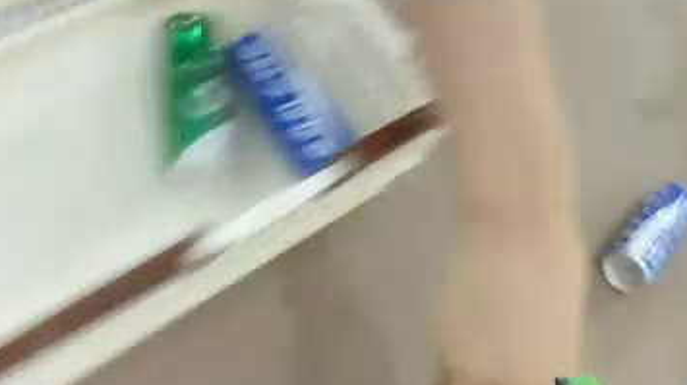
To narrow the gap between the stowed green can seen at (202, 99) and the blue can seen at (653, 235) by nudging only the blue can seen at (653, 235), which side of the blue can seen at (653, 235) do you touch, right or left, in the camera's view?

Right

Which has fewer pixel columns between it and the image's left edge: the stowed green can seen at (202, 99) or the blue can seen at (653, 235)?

The stowed green can

